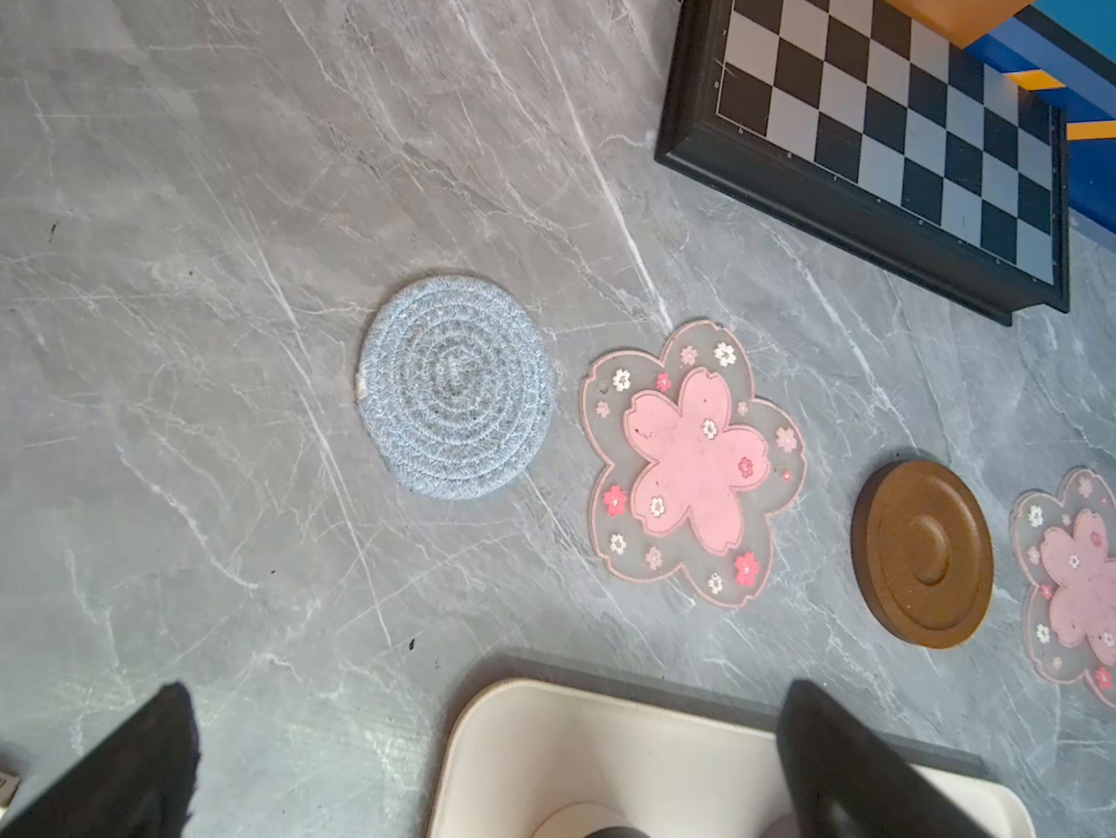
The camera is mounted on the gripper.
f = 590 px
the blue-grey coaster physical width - 10.4 centimetres
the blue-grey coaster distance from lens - 30.4 centimetres
